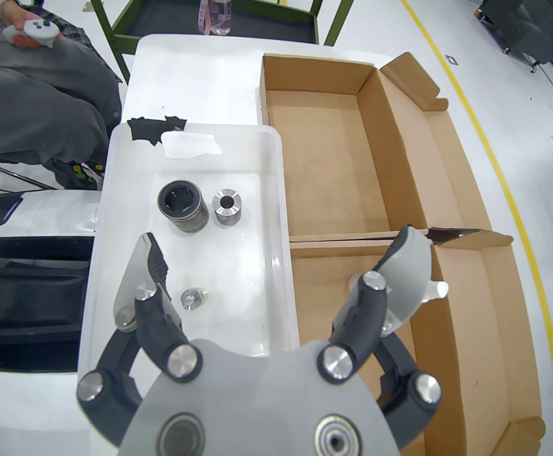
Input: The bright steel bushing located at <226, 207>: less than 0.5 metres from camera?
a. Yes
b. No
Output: a
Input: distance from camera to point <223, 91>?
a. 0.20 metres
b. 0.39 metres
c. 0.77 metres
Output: b
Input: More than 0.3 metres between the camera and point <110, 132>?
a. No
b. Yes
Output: b
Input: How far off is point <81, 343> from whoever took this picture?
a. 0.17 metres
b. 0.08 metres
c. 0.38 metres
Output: a
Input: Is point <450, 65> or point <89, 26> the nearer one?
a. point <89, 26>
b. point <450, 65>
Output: a
